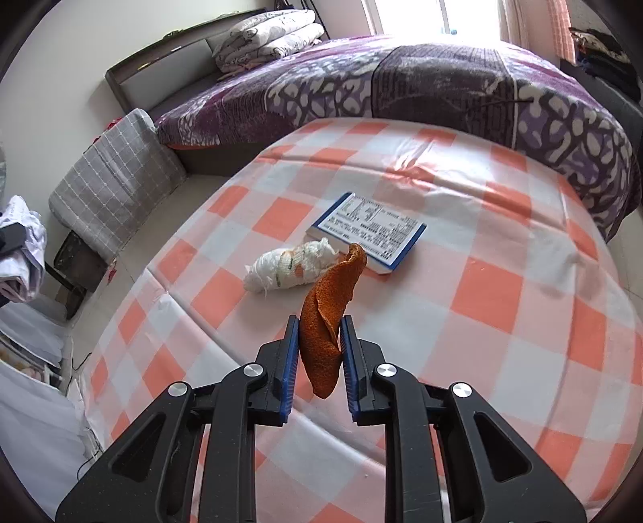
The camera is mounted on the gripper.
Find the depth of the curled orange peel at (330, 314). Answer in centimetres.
Maybe 11.1 centimetres.
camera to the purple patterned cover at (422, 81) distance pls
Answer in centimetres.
The depth is 31.3 centimetres.
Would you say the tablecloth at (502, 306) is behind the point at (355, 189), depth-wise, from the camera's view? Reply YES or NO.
NO
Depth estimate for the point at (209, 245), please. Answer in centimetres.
Around 29.4 centimetres.
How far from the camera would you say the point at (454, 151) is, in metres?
Somewhere near 0.270 metres.
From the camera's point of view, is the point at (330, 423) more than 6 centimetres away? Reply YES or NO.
YES
